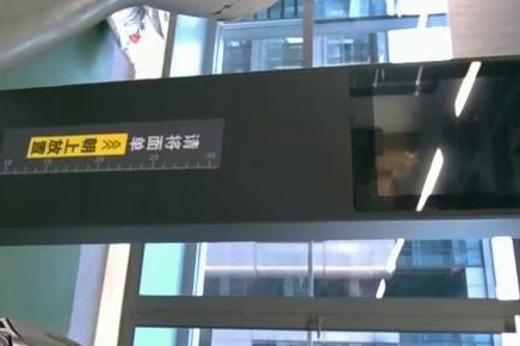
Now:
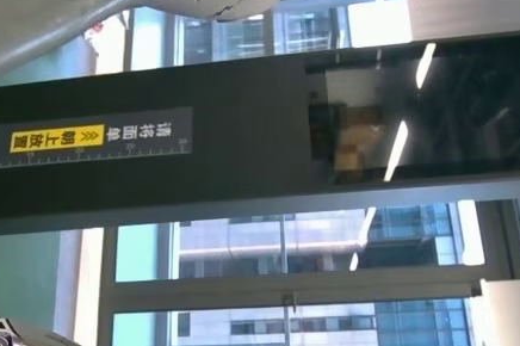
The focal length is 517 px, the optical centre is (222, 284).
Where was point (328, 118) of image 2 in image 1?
[366, 140]
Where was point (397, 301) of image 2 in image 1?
[425, 332]
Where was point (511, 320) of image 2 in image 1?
out of view
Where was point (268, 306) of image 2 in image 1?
[292, 328]
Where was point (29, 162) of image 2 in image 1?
[45, 170]
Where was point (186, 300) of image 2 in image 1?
[209, 317]
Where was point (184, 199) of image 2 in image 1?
[206, 218]
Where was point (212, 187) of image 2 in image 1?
[238, 207]
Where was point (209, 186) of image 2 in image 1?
[234, 205]
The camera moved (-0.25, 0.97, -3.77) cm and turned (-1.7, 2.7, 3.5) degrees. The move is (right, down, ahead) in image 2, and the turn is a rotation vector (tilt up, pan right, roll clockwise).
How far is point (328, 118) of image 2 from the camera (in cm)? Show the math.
Match in image 1: (366, 140)
Lens distortion: small
Without the rotation = (366, 140) rotated by (1.7, -2.7, -3.5) degrees = (332, 117)
Shift in x = 332 - 328 = 4 px, too small to triangulate
Depth by eye: about 45.7 cm
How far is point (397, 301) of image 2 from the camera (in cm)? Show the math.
Match in image 1: (425, 332)
Lens distortion: small
Without the rotation = (425, 332) rotated by (1.7, -2.7, -3.5) degrees = (399, 304)
Shift in y = 304 - 301 = 3 px, too small to triangulate
Depth by eye: about 236.7 cm
